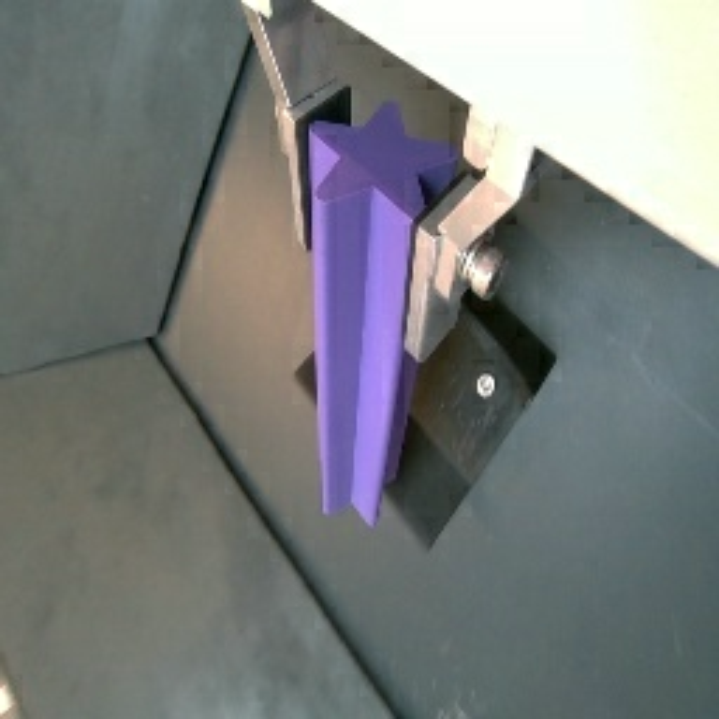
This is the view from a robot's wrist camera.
Q1. What distance is the point at (557, 669) from the camera at?
[A] 0.263 m [B] 0.394 m
A1. A

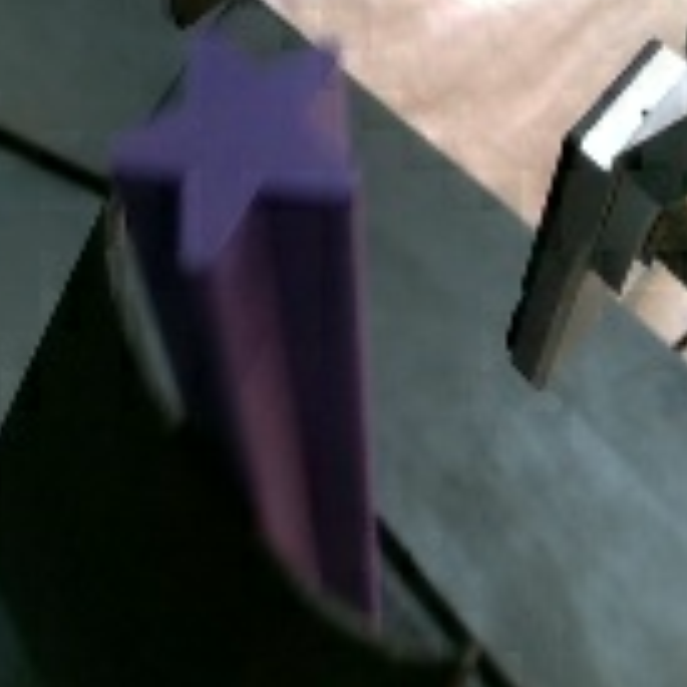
Q2. What distance is the point at (624, 388) from the camera at?
[A] 0.939 m [B] 0.650 m [C] 0.450 m [D] 1.356 m
A2. C

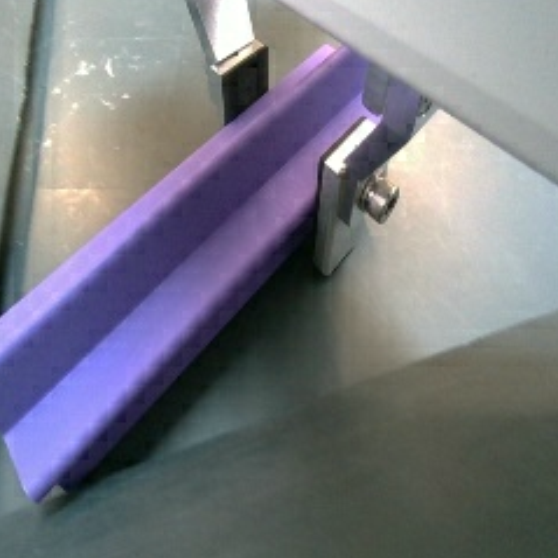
Q3. What distance is the point at (498, 344) from the camera at?
[A] 0.190 m [B] 0.067 m [C] 0.112 m [D] 0.320 m
A3. C

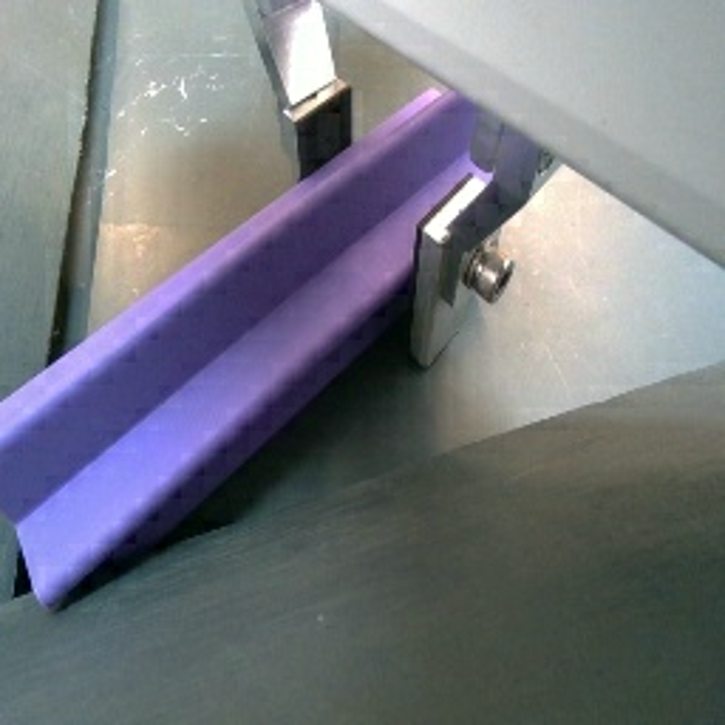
Q4. What distance is the point at (32, 429) from the camera at?
[A] 0.057 m [B] 0.106 m
A4. B

